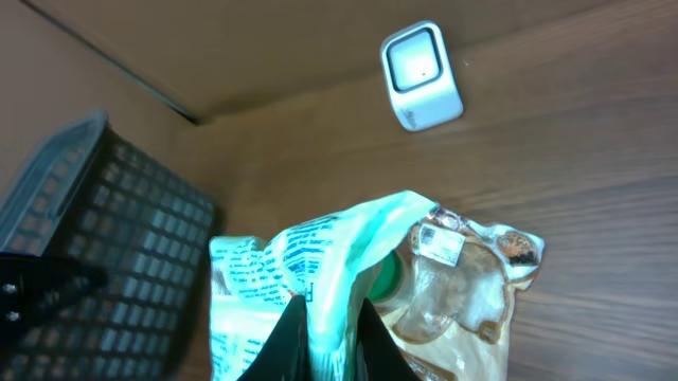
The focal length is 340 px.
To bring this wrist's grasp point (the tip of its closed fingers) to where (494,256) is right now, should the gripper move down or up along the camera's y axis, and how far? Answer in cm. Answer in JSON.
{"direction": "down", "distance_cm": 3.6}

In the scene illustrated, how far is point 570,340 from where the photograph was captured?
316 millimetres

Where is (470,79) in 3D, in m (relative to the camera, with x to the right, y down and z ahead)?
(0.198, -0.160, 0.503)

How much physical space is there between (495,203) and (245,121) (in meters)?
0.597

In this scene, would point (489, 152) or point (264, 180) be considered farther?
point (264, 180)

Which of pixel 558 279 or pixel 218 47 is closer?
pixel 558 279

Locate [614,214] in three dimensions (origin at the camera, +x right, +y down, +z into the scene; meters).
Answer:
(0.277, 0.025, 0.338)

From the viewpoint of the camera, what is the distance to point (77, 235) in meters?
0.441

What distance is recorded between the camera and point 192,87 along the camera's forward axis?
0.819 metres

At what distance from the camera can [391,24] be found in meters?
0.532

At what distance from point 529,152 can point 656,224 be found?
138mm

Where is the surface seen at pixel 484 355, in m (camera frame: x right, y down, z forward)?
(0.142, 0.159, 0.325)

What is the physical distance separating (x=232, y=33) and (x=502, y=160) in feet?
1.671

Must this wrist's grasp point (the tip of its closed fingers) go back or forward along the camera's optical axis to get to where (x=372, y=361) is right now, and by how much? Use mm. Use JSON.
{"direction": "back", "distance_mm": 34}

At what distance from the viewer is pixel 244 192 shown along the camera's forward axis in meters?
0.692

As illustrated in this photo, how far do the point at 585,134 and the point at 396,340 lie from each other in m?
0.310

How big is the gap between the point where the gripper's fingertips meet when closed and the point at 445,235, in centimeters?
30.9

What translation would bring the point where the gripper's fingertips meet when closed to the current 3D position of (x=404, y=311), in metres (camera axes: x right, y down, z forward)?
(0.072, 0.095, 0.267)

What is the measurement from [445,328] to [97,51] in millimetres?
897

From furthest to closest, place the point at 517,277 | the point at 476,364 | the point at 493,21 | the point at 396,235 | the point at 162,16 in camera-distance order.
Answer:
1. the point at 162,16
2. the point at 493,21
3. the point at 517,277
4. the point at 476,364
5. the point at 396,235

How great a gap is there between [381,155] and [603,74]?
0.954ft

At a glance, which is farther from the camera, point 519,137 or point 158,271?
point 158,271

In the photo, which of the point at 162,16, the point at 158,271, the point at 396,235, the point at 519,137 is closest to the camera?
the point at 396,235

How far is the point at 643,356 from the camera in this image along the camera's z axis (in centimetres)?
28.6

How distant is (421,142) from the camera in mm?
505

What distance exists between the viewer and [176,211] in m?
0.572

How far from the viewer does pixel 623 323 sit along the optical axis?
301 mm
